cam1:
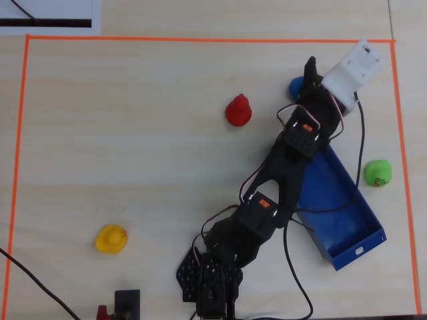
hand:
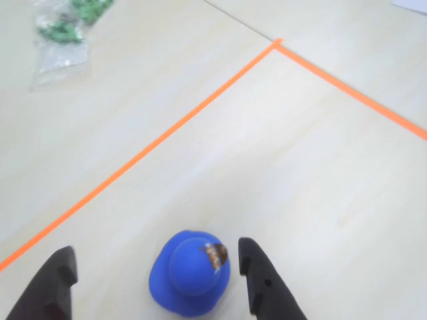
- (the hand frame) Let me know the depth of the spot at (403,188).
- Approximately 183 mm.
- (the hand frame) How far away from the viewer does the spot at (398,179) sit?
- Roughly 188 mm.
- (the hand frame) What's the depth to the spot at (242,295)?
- Around 167 mm.
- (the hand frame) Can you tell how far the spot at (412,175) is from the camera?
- 187 mm from the camera.
